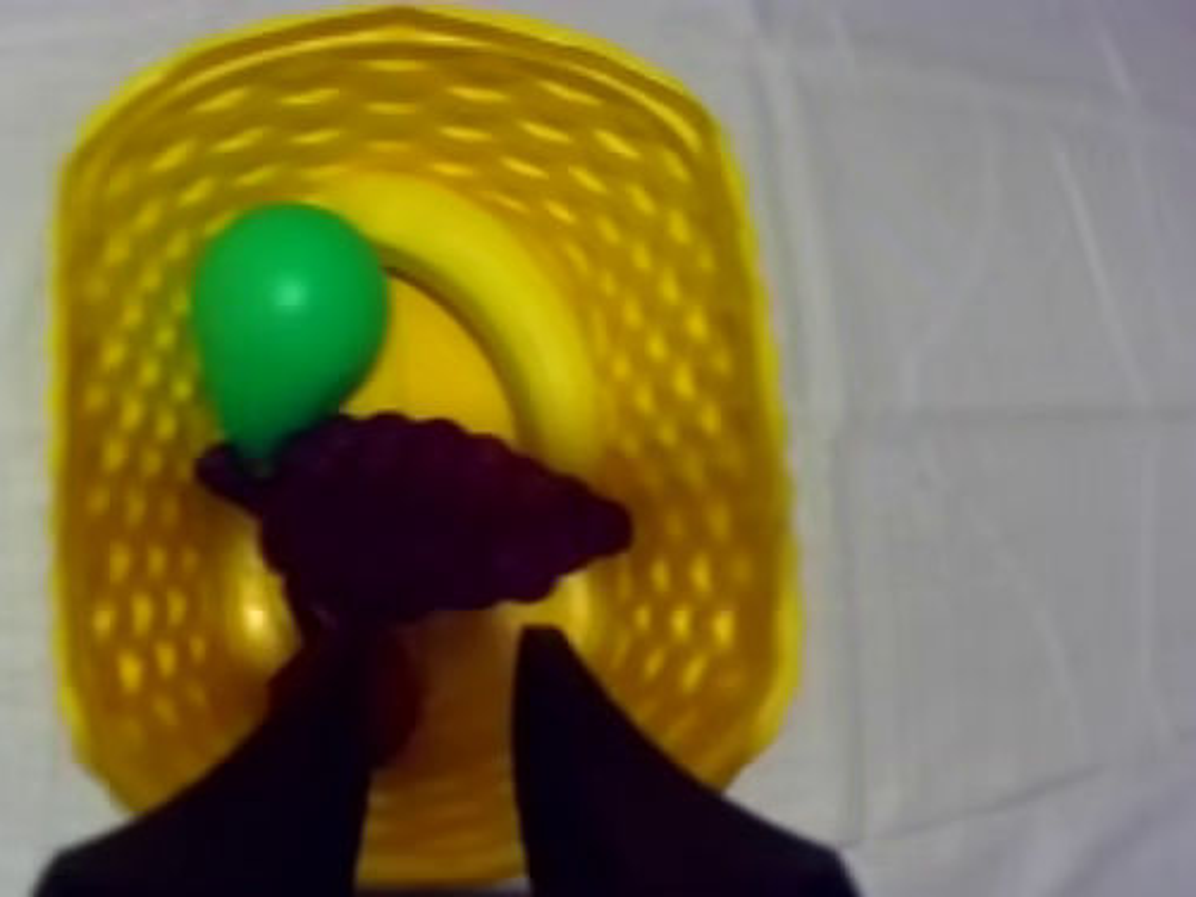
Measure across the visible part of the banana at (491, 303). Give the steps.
Actual size ≈ 11.1 cm
Endpoints: (373, 172), (601, 426)
Size in pixels = √((601 − 373)² + (426 − 172)²) = 341 px
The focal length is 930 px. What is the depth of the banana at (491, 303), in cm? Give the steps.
Depth = focal length × actual size / size in pixels = 930 × 11.1 / 341 = 30.3 cm
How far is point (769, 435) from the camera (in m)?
0.237
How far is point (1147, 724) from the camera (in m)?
0.341
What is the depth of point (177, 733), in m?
0.220
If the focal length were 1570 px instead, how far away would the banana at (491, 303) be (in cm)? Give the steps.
Depth = focal length × actual size / size in pixels = 1570 × 11.1 / 341 = 51.1 cm
